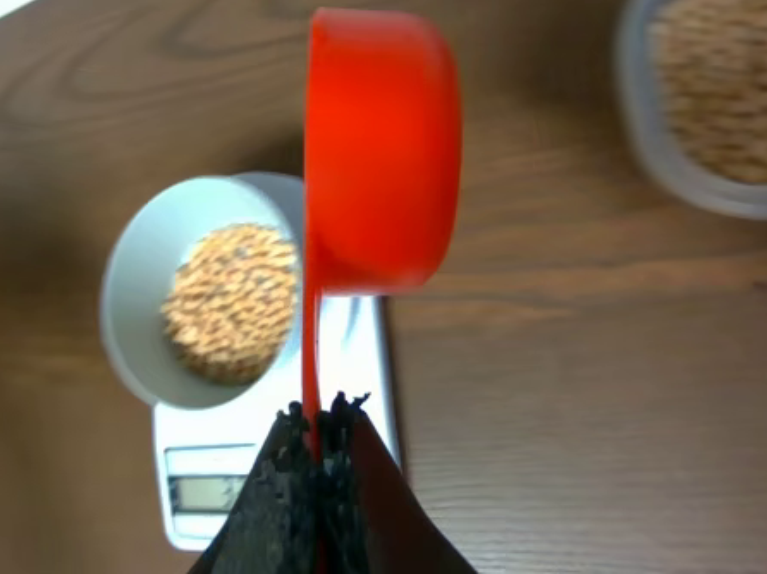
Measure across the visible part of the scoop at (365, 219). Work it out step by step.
Physical size ≈ 2.8 cm
Edge pixels: (307, 219), (453, 221)
Apparent size = sqrt((453 - 307)^2 + (221 - 219)^2) = 146 px
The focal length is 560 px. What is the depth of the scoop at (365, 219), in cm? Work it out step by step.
Distance = focal length * physical size / apparent size = 560 * 2.8 / 146 = 10.7 cm
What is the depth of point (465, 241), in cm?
31.4
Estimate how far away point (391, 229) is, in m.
0.103
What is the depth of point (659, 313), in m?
0.268
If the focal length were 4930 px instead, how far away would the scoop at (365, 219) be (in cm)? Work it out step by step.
Distance = focal length * physical size / apparent size = 4930 * 2.8 / 146 = 94.5 cm
